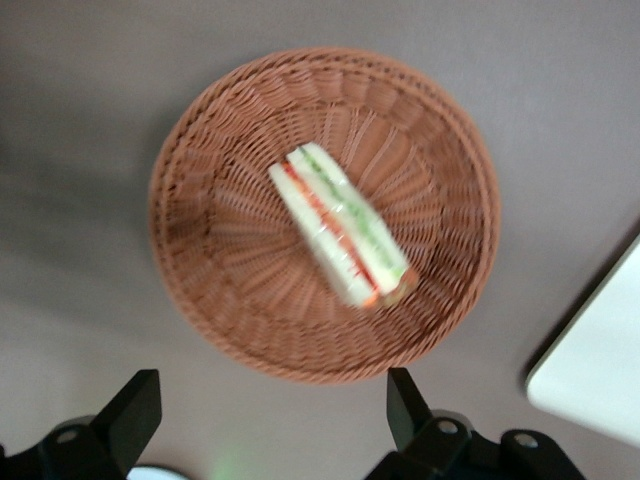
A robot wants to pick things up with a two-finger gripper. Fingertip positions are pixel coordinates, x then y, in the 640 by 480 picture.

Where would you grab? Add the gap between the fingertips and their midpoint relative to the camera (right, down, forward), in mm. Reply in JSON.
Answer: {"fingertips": [[319, 288], [409, 235]], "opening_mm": 76, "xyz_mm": [29, 13, 279]}

